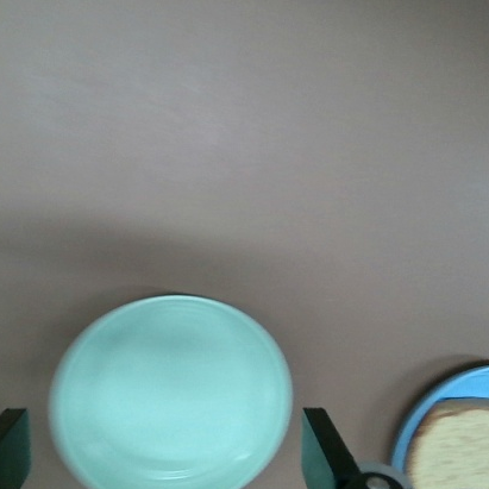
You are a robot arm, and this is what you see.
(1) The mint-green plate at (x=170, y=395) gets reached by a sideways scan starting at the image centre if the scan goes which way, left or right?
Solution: Left
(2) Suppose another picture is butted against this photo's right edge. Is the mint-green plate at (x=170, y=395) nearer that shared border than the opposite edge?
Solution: No
